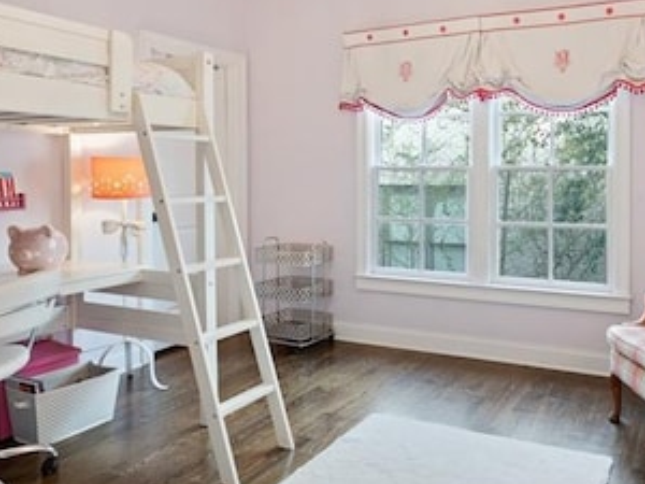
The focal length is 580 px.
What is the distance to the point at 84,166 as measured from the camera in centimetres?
376

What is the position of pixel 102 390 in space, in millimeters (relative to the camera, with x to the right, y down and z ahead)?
(-982, 687, 3166)

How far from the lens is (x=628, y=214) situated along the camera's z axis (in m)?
3.08

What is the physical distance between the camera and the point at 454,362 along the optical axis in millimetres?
3689

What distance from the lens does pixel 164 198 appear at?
101 inches

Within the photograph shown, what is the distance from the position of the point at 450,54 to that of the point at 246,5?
1786mm

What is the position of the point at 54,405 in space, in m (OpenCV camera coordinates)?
(-1.11, 0.70, 2.99)

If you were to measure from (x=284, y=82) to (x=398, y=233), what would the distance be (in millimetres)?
1423

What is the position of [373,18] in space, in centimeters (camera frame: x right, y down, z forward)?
(36, -156, 394)

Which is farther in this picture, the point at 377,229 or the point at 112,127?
the point at 377,229

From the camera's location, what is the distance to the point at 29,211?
11.7ft

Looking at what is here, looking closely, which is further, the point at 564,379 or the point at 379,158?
the point at 379,158

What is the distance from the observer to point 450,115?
378 cm

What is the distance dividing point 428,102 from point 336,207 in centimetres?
106

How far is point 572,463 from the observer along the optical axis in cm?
230

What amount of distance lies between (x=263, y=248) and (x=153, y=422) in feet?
5.41

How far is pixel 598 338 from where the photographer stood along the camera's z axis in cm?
325

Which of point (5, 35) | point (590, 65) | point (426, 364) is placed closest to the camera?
point (5, 35)

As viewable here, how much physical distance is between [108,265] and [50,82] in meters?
1.10

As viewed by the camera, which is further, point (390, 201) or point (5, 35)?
point (390, 201)

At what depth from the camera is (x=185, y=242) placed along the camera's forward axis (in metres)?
4.29

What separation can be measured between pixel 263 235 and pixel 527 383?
92.1 inches

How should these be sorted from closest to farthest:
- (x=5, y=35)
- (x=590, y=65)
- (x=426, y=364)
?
(x=5, y=35)
(x=590, y=65)
(x=426, y=364)
